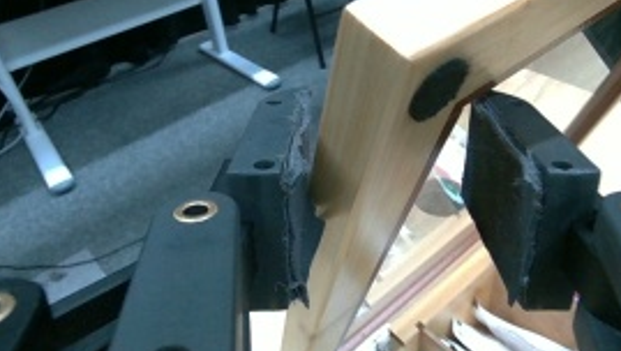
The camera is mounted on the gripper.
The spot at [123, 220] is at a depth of 144.4 centimeters.
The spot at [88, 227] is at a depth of 143.8 centimeters.
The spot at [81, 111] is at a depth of 190.6 centimeters.
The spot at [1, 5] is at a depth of 171.4 centimeters.
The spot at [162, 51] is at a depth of 220.9 centimeters.
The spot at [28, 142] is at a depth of 171.9 centimeters.
